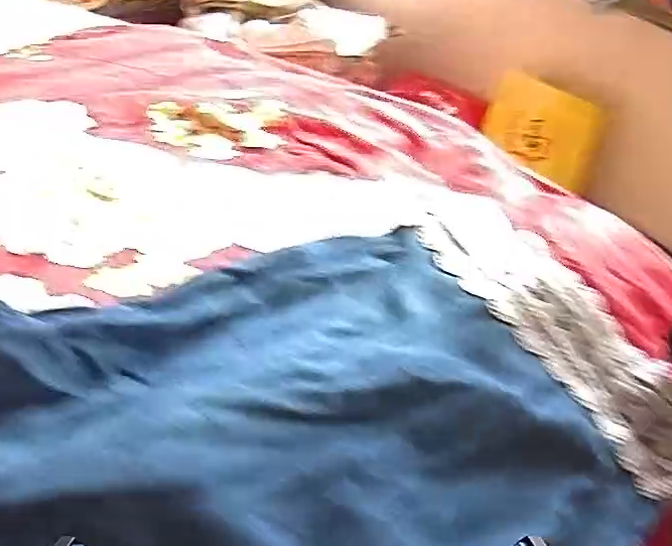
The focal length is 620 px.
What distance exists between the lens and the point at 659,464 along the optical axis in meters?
0.258

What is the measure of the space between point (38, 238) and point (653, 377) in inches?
13.05

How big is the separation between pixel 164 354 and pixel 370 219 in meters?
0.191

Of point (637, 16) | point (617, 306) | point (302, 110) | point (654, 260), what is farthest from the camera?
point (637, 16)

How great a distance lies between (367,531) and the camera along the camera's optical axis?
0.187 m

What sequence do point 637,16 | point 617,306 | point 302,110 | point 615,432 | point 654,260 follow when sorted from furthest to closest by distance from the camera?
point 637,16 → point 302,110 → point 654,260 → point 617,306 → point 615,432

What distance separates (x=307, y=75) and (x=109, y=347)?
19.40 inches

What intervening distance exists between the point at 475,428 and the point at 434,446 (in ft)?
0.071

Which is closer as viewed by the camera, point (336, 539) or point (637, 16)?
point (336, 539)

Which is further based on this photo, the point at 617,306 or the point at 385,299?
the point at 617,306

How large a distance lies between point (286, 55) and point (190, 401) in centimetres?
145.2

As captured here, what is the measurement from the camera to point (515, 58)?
5.334 feet

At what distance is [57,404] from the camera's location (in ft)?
0.574

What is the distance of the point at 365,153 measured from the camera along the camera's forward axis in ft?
1.478

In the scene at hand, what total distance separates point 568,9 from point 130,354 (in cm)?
164.4

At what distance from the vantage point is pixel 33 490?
5.67 inches

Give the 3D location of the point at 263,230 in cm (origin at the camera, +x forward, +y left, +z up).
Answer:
(34.1, 4.0, 2.4)

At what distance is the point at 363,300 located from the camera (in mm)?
280

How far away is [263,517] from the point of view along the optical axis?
0.175 metres

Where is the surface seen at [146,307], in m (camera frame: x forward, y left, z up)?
(0.224, 0.070, -0.012)

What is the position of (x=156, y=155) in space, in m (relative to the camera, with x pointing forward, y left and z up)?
(0.410, 0.121, 0.084)

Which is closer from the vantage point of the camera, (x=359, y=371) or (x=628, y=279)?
(x=359, y=371)

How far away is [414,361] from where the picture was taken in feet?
0.831
